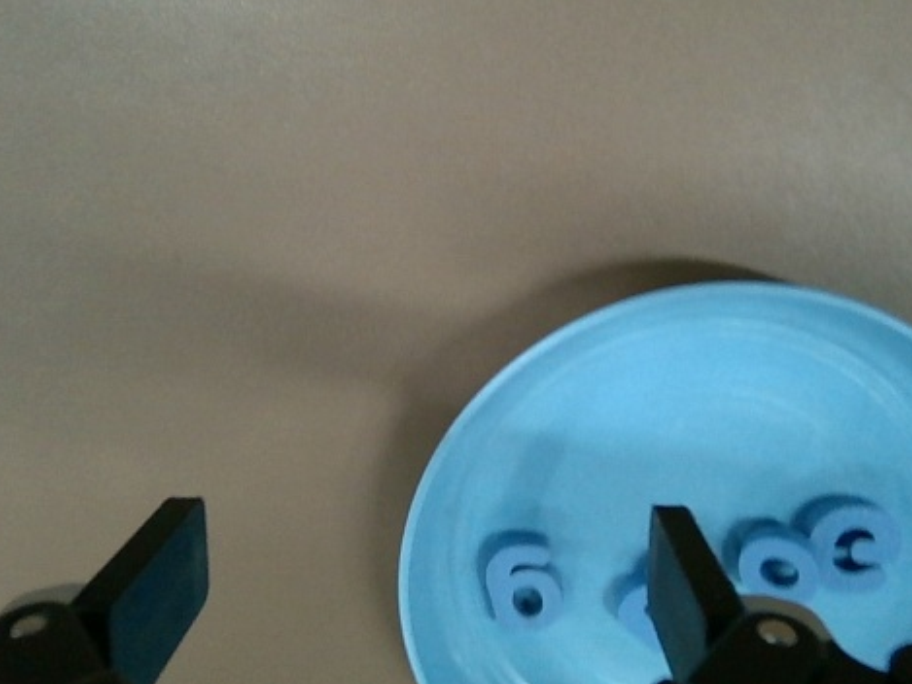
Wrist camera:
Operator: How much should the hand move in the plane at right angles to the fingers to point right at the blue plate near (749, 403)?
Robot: 9.7 cm to the right, 0.8 cm up.
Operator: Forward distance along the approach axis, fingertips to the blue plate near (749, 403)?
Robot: 7.8 cm.
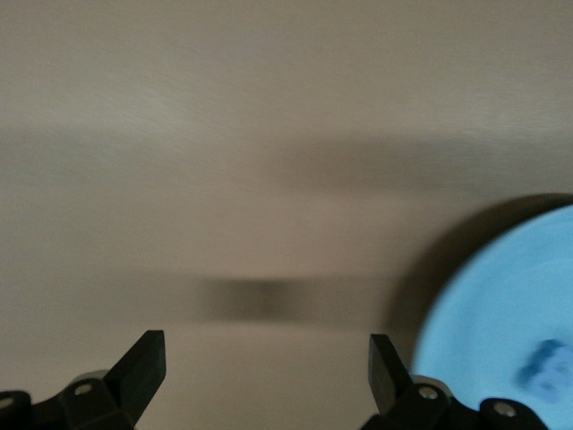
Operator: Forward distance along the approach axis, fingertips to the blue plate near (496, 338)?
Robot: 4.3 cm.
